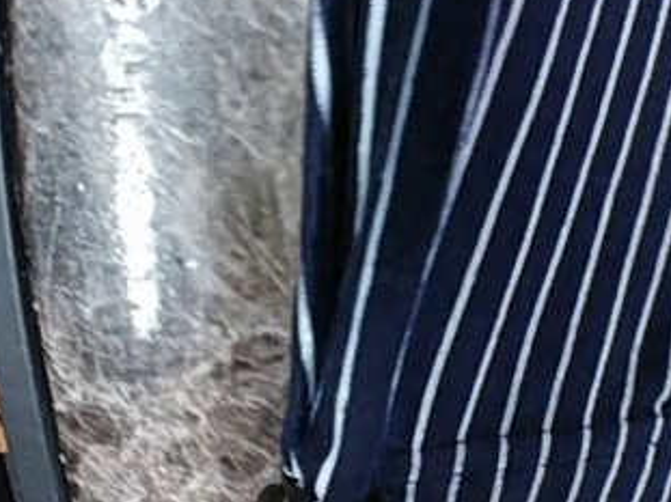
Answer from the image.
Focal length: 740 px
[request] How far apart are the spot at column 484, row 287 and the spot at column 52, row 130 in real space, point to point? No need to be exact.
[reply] 7 cm
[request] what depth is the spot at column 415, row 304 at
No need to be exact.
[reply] 11 cm
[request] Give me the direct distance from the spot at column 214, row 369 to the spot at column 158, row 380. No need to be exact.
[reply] 1 cm
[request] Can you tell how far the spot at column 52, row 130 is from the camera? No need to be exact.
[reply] 10 cm
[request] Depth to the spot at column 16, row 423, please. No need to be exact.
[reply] 12 cm
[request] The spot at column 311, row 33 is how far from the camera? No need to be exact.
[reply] 9 cm
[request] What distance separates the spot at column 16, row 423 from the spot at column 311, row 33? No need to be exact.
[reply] 8 cm
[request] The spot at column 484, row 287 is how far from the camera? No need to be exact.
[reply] 11 cm
